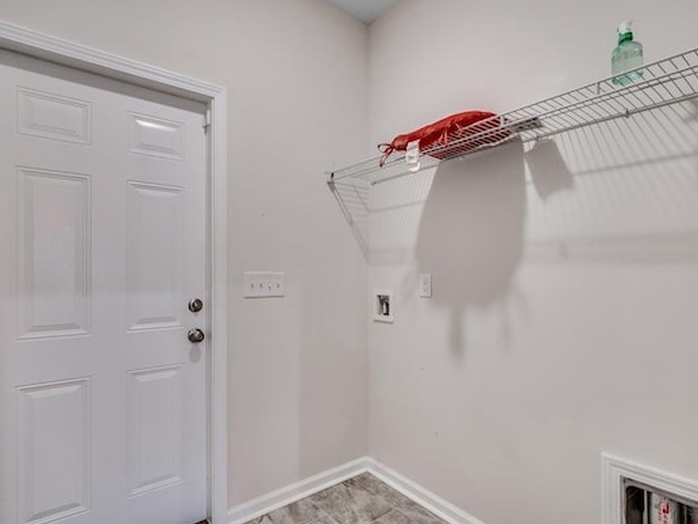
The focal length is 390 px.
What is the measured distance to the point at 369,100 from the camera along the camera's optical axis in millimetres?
2246

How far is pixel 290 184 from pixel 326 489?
158 cm

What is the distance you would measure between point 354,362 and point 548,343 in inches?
42.6

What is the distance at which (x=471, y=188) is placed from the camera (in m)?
1.66

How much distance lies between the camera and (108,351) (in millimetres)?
1542

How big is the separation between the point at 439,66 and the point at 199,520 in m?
2.35

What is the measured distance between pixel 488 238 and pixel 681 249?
647 mm

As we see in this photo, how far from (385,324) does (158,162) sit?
4.37ft

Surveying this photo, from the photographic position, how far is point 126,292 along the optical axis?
158 centimetres

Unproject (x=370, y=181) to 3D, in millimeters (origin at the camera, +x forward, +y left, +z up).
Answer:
(2173, -126, 451)

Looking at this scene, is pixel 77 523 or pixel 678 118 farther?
pixel 77 523

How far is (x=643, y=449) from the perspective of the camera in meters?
1.15

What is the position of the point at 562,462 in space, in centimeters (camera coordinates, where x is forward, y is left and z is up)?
(135, -77, -72)

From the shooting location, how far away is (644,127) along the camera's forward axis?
1143mm

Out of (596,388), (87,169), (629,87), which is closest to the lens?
(629,87)

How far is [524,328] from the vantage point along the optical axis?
57.7 inches

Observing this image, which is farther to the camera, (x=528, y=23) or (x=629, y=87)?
(x=528, y=23)

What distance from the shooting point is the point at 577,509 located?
1.30 metres

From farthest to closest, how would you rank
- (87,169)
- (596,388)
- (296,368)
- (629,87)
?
1. (296,368)
2. (87,169)
3. (596,388)
4. (629,87)

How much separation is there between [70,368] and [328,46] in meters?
1.90

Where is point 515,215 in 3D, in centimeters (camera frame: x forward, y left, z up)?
(150, -66, 18)

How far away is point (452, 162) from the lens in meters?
1.73

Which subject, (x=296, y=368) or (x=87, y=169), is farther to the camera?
(x=296, y=368)
